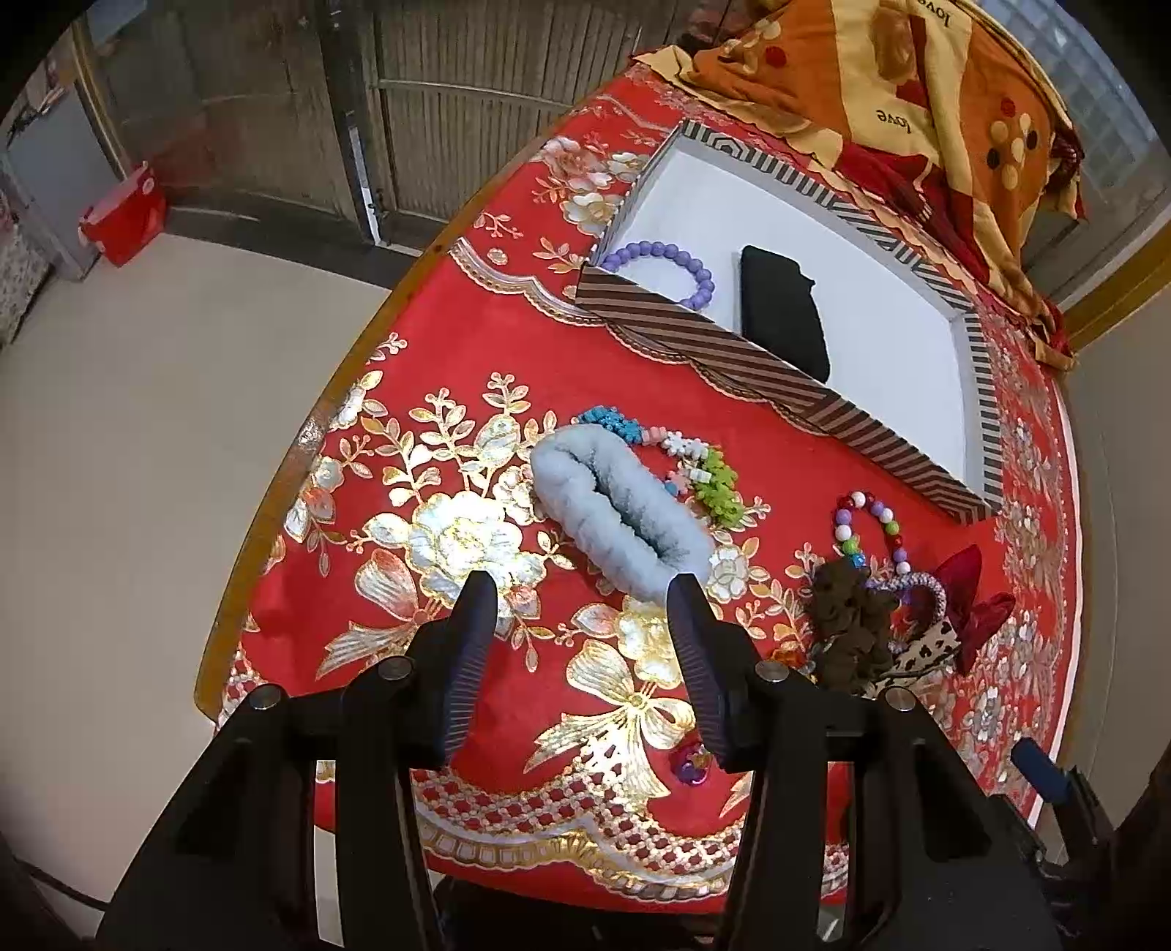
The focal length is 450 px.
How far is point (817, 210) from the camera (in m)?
0.305
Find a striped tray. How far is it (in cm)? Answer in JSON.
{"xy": [732, 351], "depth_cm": 22.0}
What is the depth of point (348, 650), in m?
0.173
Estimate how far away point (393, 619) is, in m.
0.181
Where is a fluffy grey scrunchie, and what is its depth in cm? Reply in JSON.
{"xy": [623, 504], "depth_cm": 16.9}
